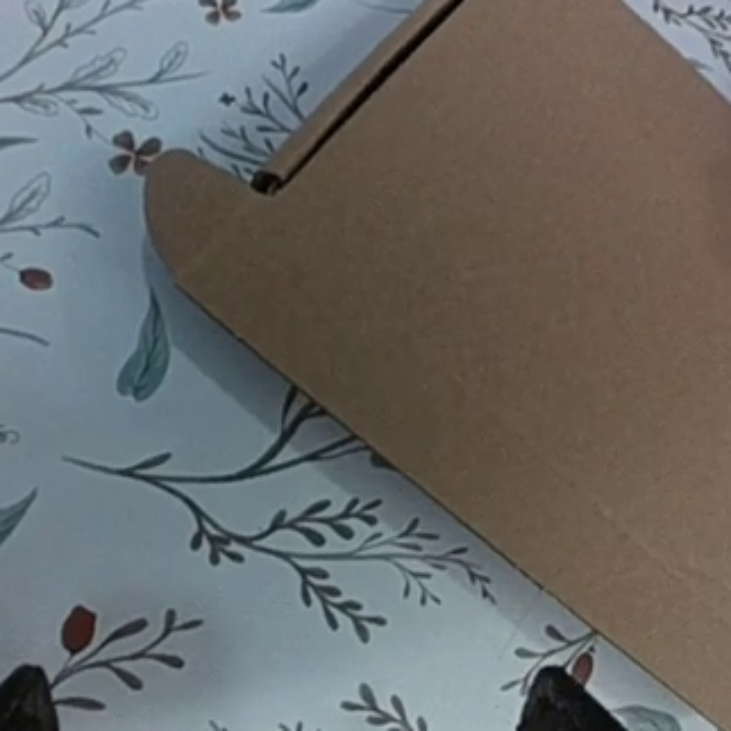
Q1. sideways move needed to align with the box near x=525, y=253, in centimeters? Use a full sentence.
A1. The left/right gap between the gripper fingers and the box near x=525, y=253 measures 5.6 cm to the right.

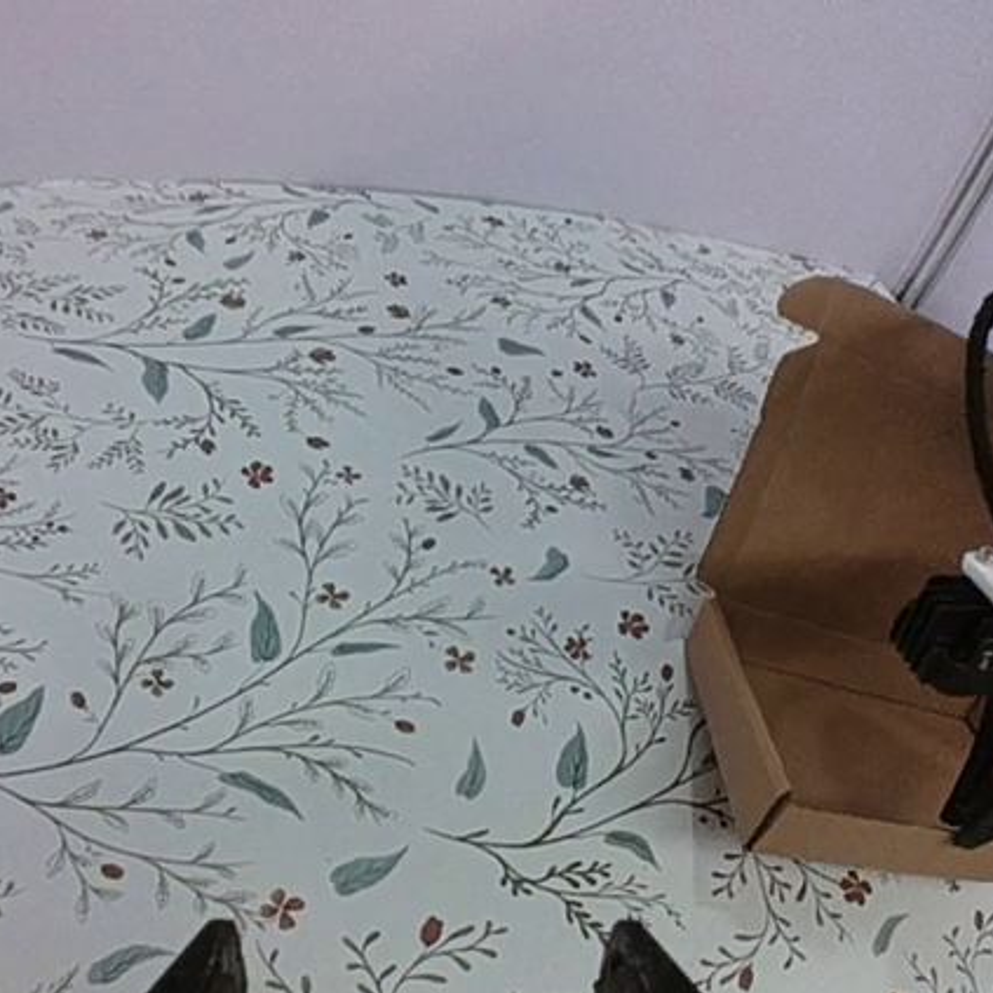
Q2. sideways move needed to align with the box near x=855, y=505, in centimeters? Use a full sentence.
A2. The left/right gap between the gripper fingers and the box near x=855, y=505 measures 19.3 cm to the right.

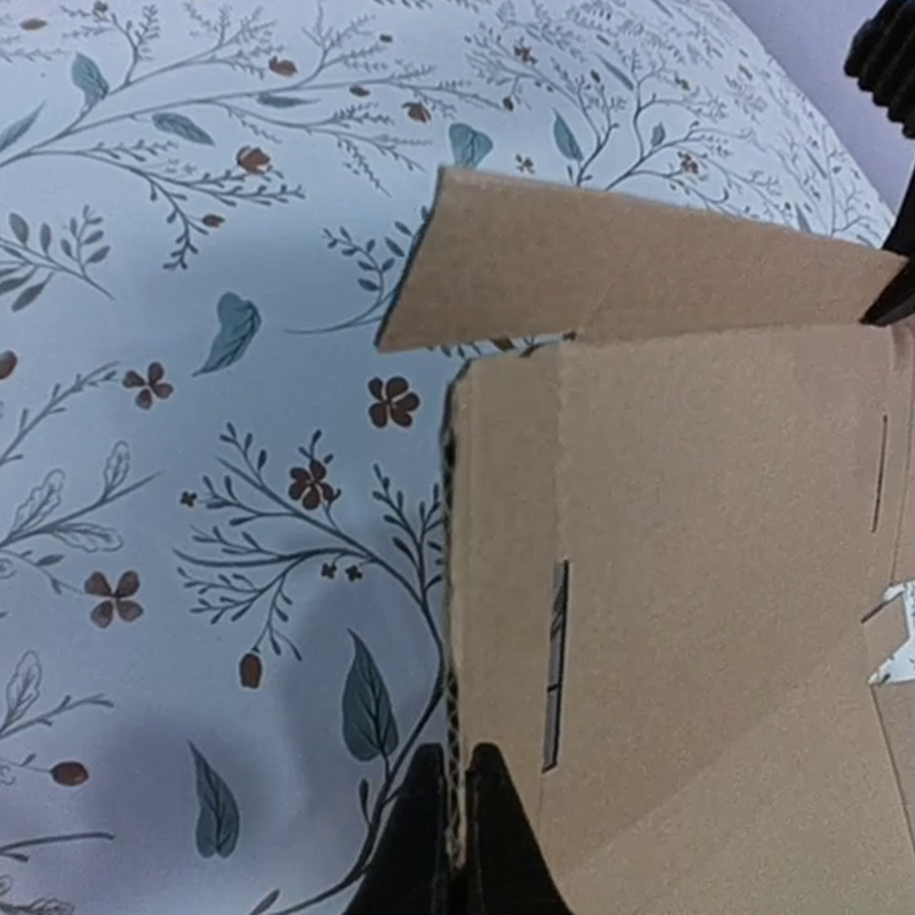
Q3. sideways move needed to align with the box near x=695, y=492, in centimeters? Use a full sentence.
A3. The left/right gap between the gripper fingers and the box near x=695, y=492 measures 5.4 cm to the right.

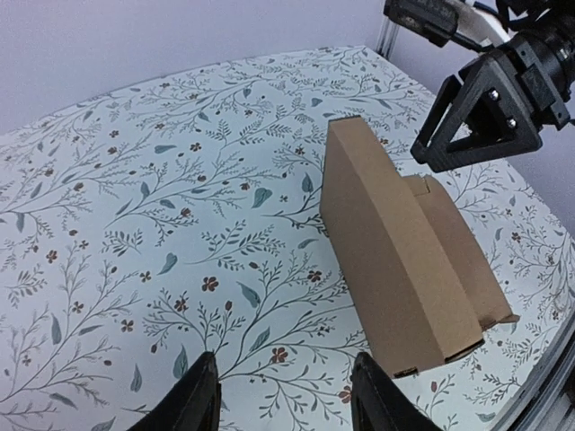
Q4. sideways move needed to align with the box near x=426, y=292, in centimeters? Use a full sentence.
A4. The left/right gap between the gripper fingers and the box near x=426, y=292 measures 8.1 cm to the right.

